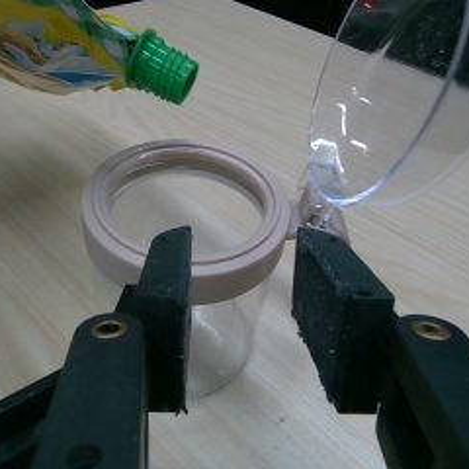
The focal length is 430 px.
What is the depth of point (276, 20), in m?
0.605
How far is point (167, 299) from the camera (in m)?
0.073
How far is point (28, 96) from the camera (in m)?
0.390
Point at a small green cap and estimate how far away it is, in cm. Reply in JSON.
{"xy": [163, 71], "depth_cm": 14.4}
